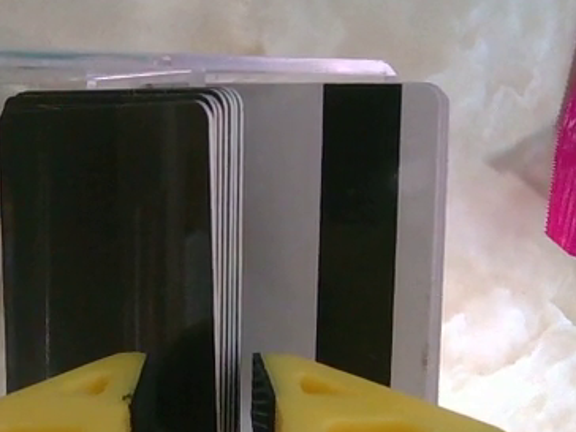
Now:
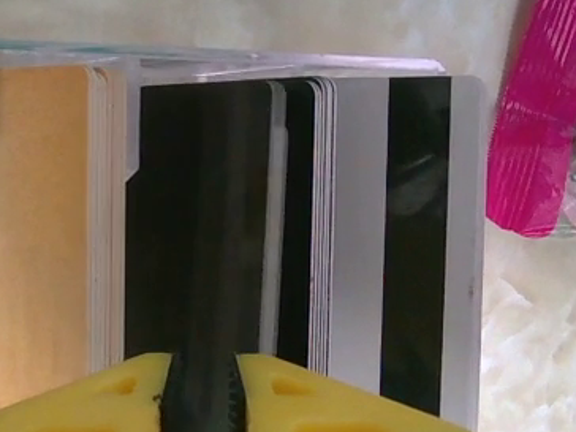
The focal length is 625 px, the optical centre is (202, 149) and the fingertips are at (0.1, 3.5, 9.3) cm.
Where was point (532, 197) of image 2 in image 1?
out of view
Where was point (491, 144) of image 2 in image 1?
[551, 164]
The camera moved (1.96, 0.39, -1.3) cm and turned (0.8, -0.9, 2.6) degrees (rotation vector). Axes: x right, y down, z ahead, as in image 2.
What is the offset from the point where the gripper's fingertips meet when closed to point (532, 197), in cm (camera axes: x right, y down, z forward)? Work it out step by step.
Match in image 1: out of view, so can't triangulate
Depth ≈ 20.0 cm
Right of the camera = (x - centre x) × depth / focal length = (532 - 202) × 20.0 / 625 = 10.6 cm
Down from the camera = (y - centre y) × depth / focal length = (197 - 149) × 20.0 / 625 = 1.5 cm
From the fingertips = (right, down, depth) - fingertips = (10.6, 1.5, 20.0) - (0.1, 3.5, 9.3) = (10.5, -2.0, 10.7) cm
Would the fingertips close on that exact spot? no
